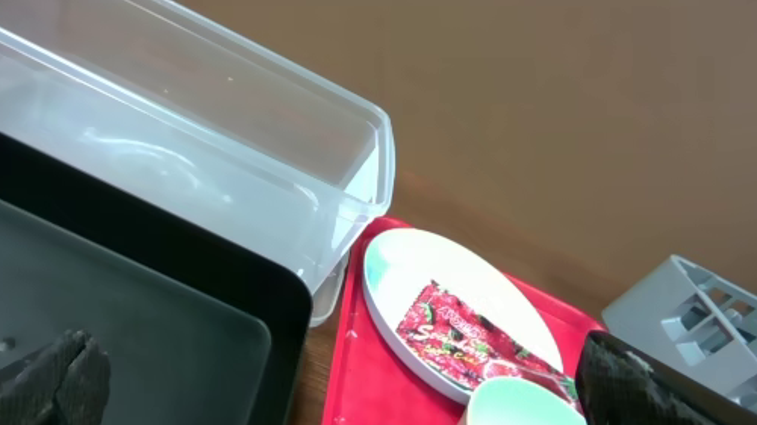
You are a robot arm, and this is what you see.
Input: Along the approach direction, how far must the gripper still advance to reach the black tray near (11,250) in millimetres?
Output: About 162mm along the axis.
Input: The black tray, left of the hand or right of it?
Output: Looks like left.
